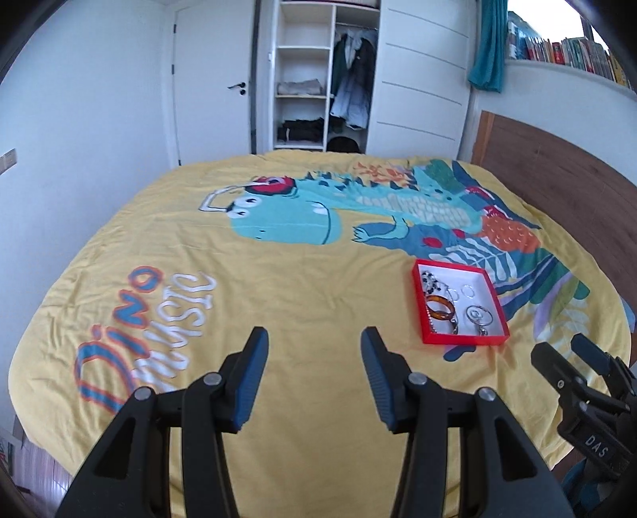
Tell me how far into the scene point (188, 116) sits, measured from the camera. Give it in centimetres. Round it. Number only.

171

Tell me the distance from the viewpoint to point (147, 349). Give it in centimetres. Round it. Number only.

34

Which is at less depth: point (151, 309) or point (428, 138)?

point (151, 309)

What's the z-distance of point (163, 418) from the camera (centimetres)? Round it. Number only.

6

What's the depth to point (462, 134) (centimetres)? Round it. Number only.

142

Does point (172, 324) lie beyond 20 cm of the camera? (yes/no)

Yes.

